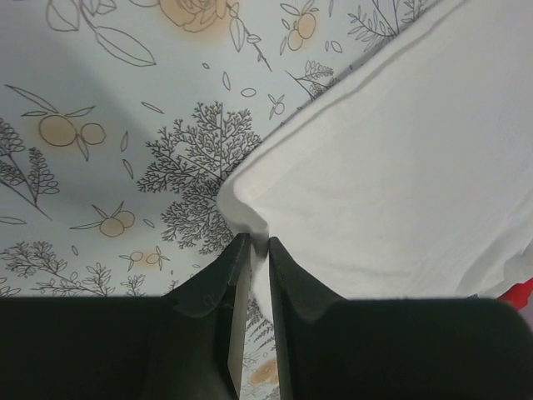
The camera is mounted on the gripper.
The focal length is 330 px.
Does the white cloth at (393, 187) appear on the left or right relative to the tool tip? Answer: For alignment with the white cloth, the direction of travel is right.
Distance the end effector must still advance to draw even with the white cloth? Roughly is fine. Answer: Depth-wise, along the approach, the white cloth lies in front of the fingers by 4 inches.
